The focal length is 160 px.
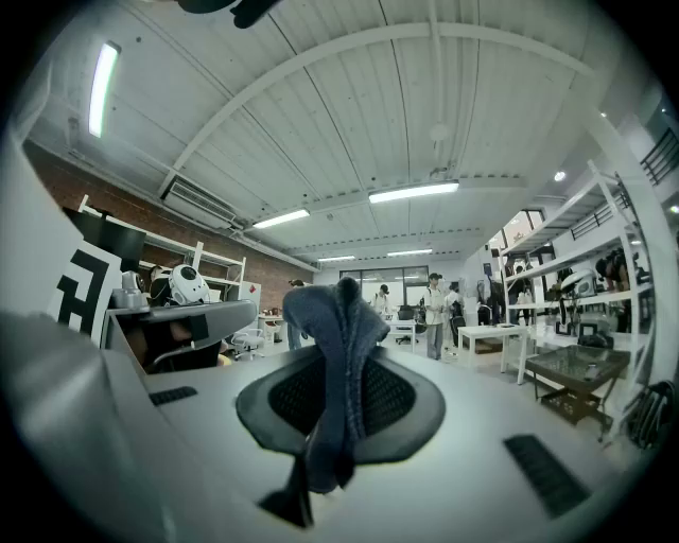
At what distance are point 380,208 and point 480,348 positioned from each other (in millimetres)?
3762

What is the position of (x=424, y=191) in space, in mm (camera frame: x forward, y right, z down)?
(1820, 1040, -969)

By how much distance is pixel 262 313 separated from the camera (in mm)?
4161

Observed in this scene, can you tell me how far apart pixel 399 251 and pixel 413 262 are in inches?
62.46

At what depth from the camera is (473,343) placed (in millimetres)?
1503

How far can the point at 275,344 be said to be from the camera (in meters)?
3.857

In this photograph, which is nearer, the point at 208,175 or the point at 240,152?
the point at 240,152

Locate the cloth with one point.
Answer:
(336, 349)

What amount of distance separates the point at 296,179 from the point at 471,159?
2505mm

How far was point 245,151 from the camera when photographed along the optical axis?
1.603 m

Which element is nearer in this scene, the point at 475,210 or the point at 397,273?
the point at 475,210

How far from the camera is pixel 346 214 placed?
3.190 m

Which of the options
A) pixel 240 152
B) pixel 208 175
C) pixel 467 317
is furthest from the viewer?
pixel 467 317

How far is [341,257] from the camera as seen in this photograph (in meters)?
4.964

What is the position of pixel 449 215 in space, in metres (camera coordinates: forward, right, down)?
(2.949, 2.229, -1.079)

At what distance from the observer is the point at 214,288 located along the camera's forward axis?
2.949m

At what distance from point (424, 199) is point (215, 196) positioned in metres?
3.583

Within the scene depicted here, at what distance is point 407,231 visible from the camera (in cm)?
379.5
